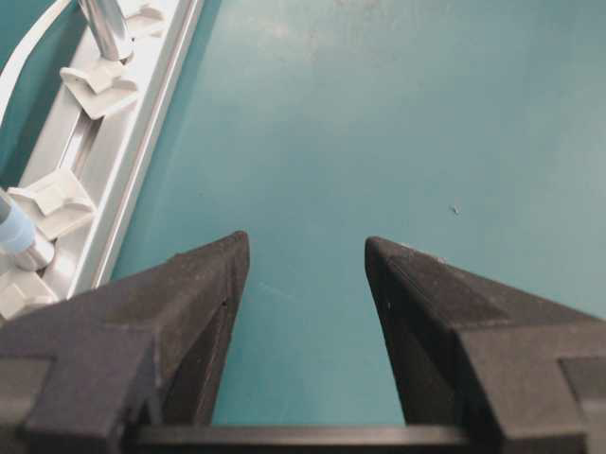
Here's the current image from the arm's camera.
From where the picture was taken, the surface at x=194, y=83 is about 9.8 inches away.
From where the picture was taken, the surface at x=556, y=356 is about 2.9 inches away.
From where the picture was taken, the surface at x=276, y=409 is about 8.0 inches away.
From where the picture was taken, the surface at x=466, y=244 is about 9.0 inches away.
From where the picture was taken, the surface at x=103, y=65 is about 8.3 inches away.
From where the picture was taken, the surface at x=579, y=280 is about 8.9 inches away.
